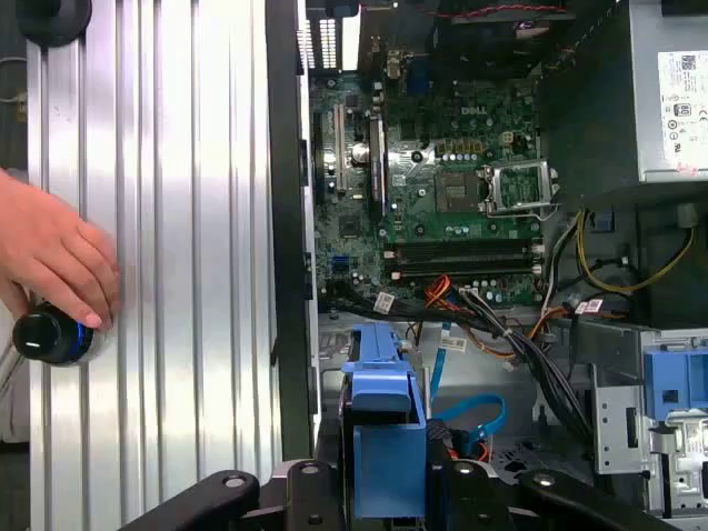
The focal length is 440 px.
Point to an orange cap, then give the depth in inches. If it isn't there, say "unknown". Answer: unknown
At which pixel can you see a black knob, and how far away, in inches? If it isn't there, say "unknown". Answer: column 48, row 336, 15.9 inches
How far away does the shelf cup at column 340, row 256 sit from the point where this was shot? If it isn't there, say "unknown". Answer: unknown
